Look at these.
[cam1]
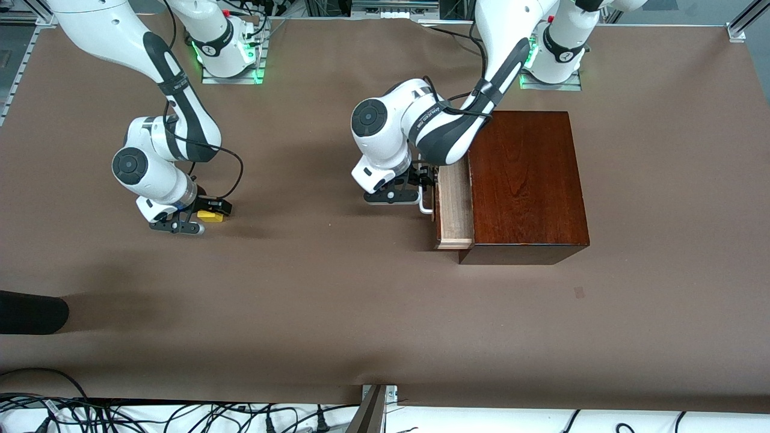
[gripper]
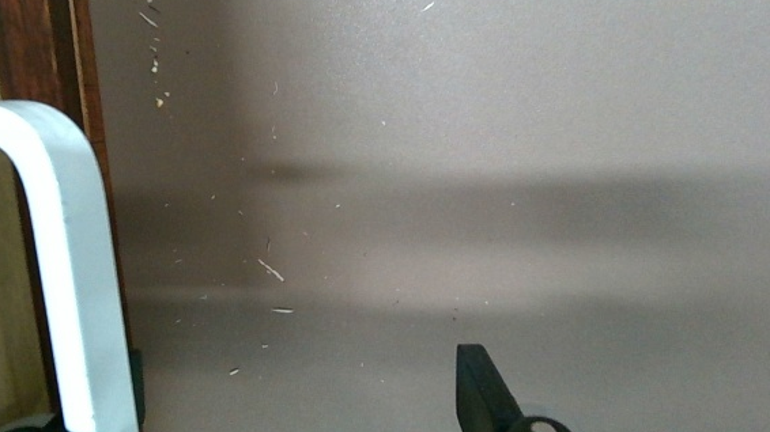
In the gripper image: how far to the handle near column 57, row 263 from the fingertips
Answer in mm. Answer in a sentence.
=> The handle near column 57, row 263 sits 89 millimetres from the gripper's fingertips.
